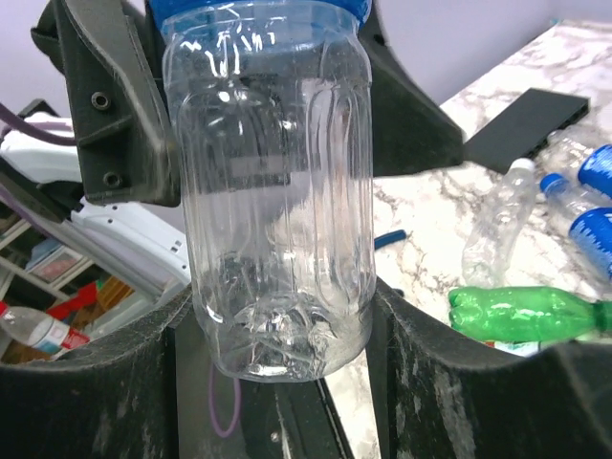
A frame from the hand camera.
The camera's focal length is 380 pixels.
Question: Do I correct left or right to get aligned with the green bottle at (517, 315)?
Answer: right

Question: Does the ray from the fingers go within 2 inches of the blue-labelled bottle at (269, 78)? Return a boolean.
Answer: False

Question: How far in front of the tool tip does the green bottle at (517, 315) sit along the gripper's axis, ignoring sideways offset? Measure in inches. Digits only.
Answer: 3.8

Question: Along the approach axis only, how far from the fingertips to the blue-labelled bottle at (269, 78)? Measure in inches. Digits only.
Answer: 0.3

